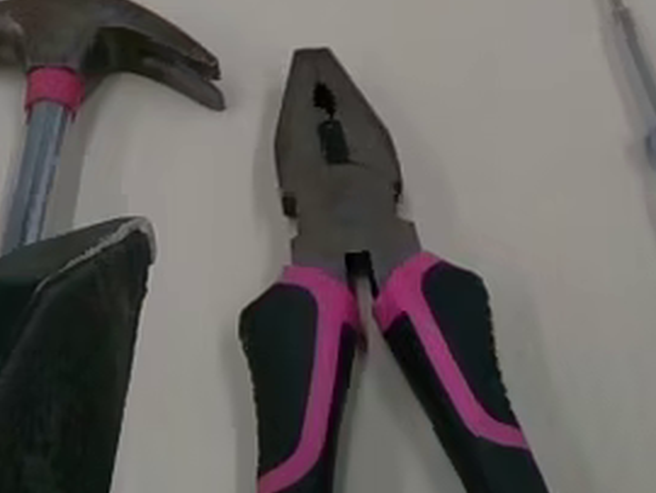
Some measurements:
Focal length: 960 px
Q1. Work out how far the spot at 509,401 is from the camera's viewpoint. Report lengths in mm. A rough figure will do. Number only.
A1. 179

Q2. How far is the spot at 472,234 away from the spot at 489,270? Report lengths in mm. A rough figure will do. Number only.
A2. 9

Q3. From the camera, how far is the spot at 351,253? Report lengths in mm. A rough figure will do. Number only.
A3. 194

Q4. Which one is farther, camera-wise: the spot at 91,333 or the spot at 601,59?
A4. spot at 601,59

